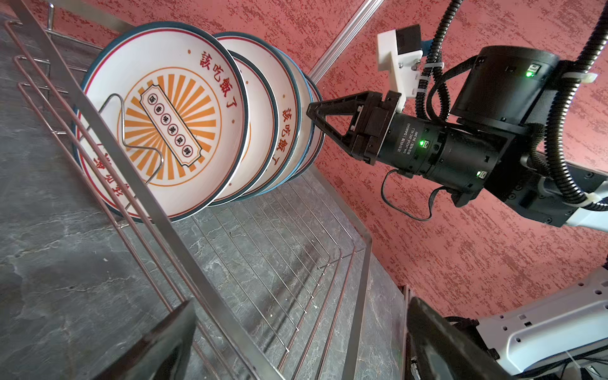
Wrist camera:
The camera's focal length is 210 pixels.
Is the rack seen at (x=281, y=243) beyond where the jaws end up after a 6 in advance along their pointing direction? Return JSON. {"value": true}
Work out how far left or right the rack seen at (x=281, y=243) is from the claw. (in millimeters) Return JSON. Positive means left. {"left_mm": 32}
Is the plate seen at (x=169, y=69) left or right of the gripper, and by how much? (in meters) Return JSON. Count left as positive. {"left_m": 0.129}
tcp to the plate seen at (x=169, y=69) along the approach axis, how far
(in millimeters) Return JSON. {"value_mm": 182}
